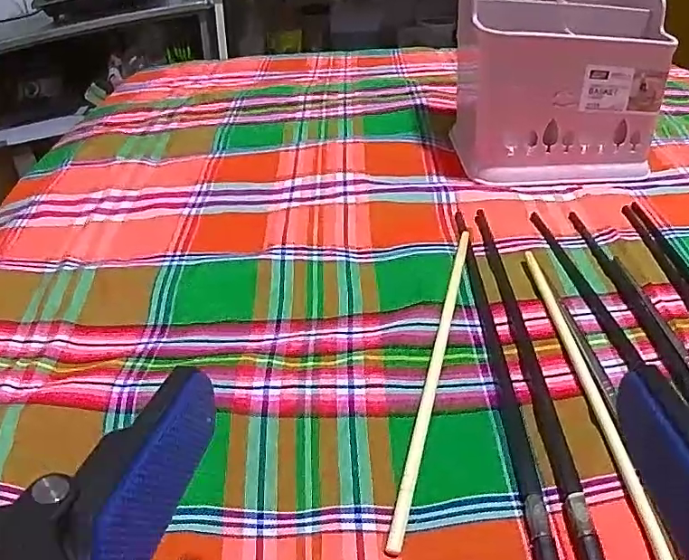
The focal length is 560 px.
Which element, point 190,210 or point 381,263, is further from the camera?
point 190,210

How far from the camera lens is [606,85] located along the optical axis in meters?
0.327

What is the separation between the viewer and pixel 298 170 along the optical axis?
392 millimetres

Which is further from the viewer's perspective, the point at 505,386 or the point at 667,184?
the point at 667,184

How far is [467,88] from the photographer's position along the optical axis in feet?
1.233

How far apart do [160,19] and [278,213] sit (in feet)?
3.724

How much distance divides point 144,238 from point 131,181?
85mm

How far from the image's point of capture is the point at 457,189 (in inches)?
14.09

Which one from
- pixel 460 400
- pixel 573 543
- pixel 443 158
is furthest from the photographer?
pixel 443 158

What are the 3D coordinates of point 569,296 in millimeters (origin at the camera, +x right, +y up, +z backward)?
(117, -10, -275)

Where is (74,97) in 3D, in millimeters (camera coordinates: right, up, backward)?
(-759, 473, -1344)

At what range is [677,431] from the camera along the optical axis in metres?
0.081

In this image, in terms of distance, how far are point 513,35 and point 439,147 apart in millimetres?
122

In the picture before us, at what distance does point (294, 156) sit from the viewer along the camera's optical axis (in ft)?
1.337

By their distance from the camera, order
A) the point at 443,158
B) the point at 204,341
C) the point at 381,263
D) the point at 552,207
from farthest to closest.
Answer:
the point at 443,158
the point at 552,207
the point at 381,263
the point at 204,341

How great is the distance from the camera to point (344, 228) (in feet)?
1.091

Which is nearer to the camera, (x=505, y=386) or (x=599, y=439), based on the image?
(x=599, y=439)

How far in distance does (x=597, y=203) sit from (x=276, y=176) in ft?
0.733

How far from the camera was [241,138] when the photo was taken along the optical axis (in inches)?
17.17

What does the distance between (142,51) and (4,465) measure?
1319 millimetres

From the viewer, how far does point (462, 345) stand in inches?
10.09

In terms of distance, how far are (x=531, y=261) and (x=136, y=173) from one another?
29.5cm

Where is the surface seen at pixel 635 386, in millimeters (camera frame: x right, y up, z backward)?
(58, -23, -101)
